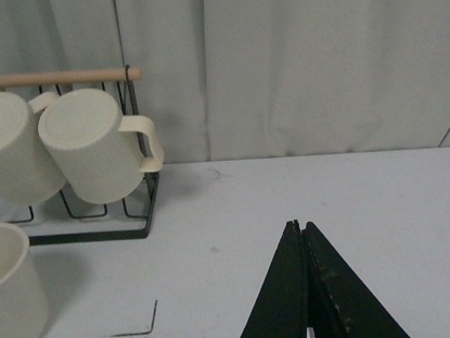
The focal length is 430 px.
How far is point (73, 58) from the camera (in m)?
0.492
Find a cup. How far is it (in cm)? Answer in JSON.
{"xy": [85, 132], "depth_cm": 38.7}
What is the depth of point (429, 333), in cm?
37.2
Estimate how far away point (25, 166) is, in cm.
40.7
